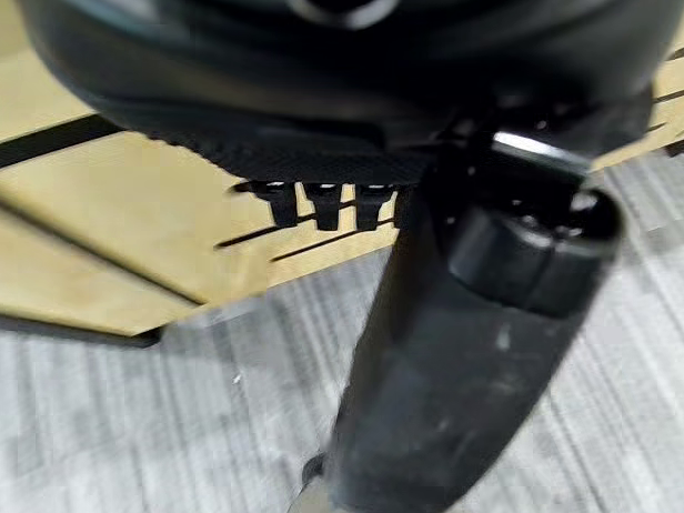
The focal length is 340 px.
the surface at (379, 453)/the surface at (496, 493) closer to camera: the surface at (379, 453)
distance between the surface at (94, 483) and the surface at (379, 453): 70.3 centimetres
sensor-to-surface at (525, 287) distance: 4.8 centimetres
